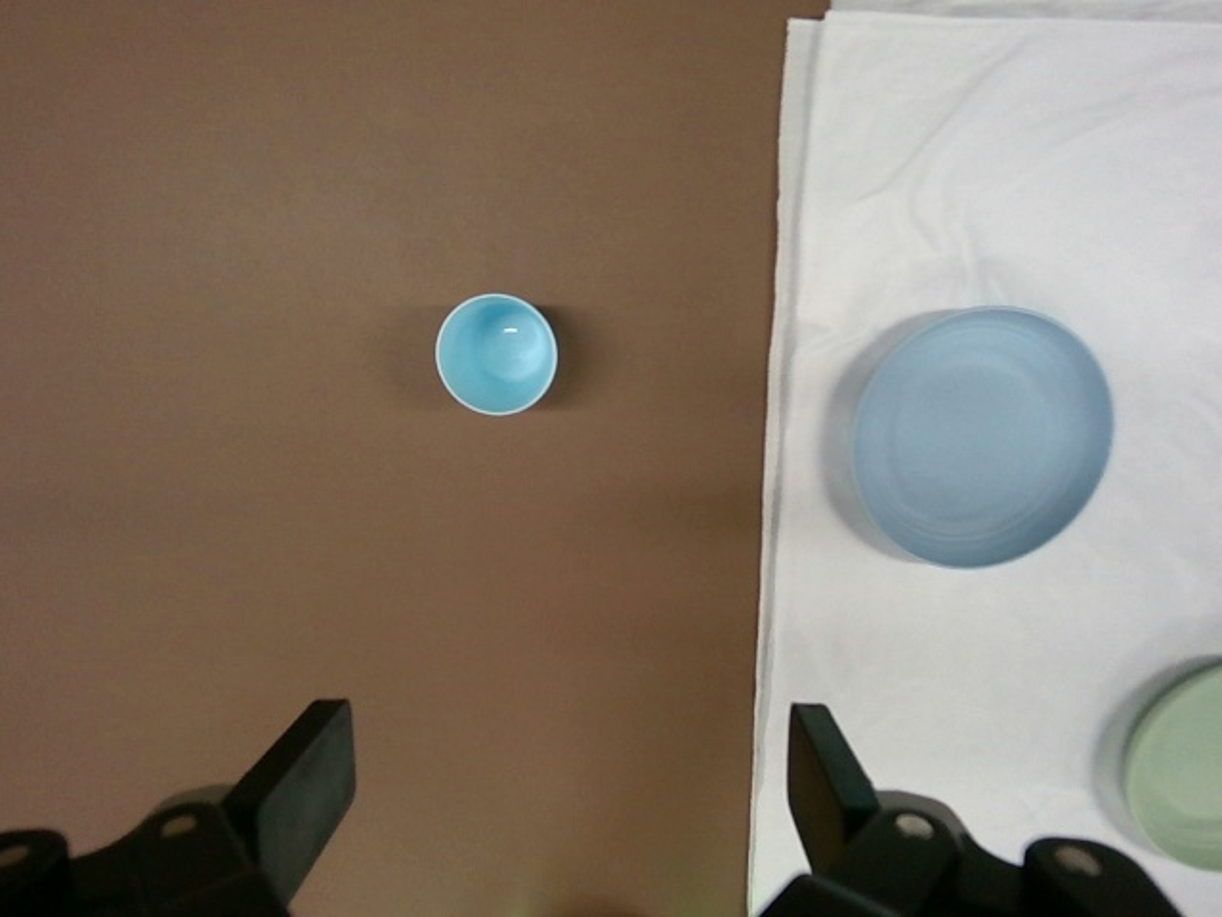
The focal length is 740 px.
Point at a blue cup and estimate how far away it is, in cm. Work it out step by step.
Pixel: (499, 352)
Edge pixels: (497, 295), (497, 415)
Apparent span = 415 − 295 = 120 px
Physical span ≈ 8.4 cm
Distance = focal length × physical span / apparent span = 740 × 8.4 / 120 = 51.8 cm
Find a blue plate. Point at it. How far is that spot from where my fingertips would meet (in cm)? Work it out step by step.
Where the fingertips would meet: pixel (570, 746), depth ≈ 16.4 cm
Blue plate: pixel (984, 438), depth ≈ 56.2 cm
Ahead = object depth − fingertip depth = 56.2 − 16.4 = 39.8 cm
Right of the fingertips ≈ 29.1 cm
Down from the fingertips ≈ -8.4 cm
Distance = √(ahead² + right² + down²) = √(39.8² + 29.1² + (-8.4)²) = 50.0 cm
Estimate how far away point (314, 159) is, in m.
0.516
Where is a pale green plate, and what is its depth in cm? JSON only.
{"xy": [1182, 763], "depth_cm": 63.4}
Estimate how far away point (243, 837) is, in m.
0.111
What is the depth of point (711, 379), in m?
0.557
